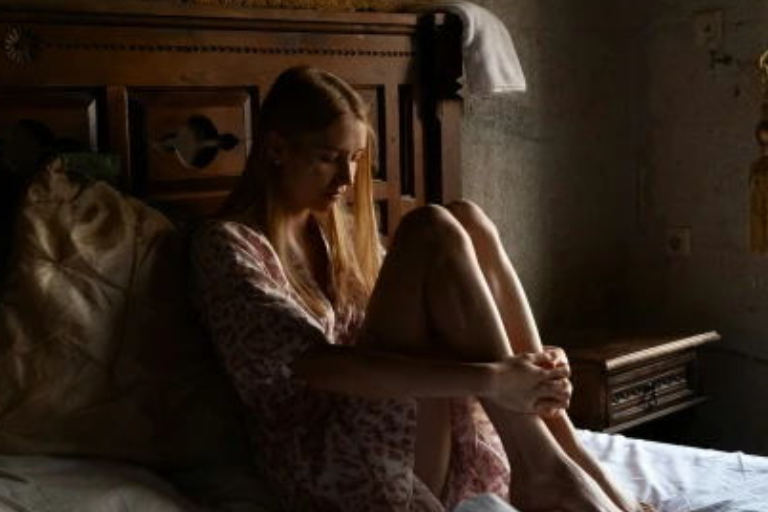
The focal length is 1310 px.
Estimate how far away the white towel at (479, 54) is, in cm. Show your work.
Edge pixels: (455, 0), (503, 95)
Physical size: about 25.7 cm
Size in the image = sqrt((503 - 455)^2 + (95 - 0)^2) = 106 px
Distance from the camera = focal length * physical size / size in the image = 1310 * 25.7 / 106 = 317.6 cm
